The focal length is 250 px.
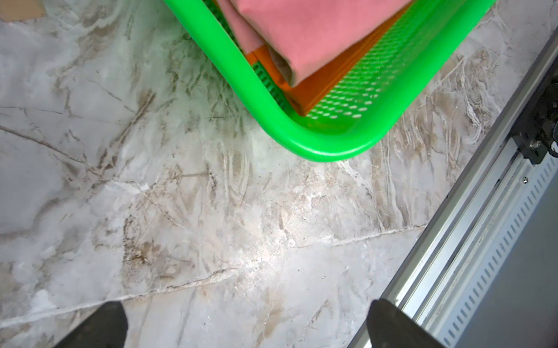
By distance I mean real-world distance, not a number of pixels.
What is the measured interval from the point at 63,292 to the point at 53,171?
3.67 inches

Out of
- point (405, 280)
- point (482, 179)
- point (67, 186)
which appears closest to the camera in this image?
point (67, 186)

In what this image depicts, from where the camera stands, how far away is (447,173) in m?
0.358

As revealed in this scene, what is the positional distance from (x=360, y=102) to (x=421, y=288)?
0.275 m

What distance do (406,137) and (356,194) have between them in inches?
3.91

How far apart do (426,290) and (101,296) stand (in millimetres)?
374

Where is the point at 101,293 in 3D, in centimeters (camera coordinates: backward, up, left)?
(-19.4, -9.6, 15.1)

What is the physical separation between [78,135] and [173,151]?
0.076 metres

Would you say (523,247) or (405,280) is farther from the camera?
(523,247)

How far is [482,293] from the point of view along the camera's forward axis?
0.388 metres

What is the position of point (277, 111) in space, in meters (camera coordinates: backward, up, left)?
(-0.146, 0.035, 0.002)

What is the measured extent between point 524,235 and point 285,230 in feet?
1.314

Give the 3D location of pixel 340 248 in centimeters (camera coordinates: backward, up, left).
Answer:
(-29.0, -7.9, -6.7)

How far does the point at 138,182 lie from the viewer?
204 millimetres

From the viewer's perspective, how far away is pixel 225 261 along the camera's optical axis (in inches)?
9.31

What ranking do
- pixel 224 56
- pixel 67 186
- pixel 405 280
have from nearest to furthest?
pixel 224 56
pixel 67 186
pixel 405 280

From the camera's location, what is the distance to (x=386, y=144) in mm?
314

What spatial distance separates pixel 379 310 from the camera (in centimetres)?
9.5

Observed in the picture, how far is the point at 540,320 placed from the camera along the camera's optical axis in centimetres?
44.1

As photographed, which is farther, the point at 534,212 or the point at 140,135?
the point at 534,212

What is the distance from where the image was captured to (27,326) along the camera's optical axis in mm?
172

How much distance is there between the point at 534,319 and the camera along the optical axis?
1.430ft

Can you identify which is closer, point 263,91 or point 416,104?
point 263,91
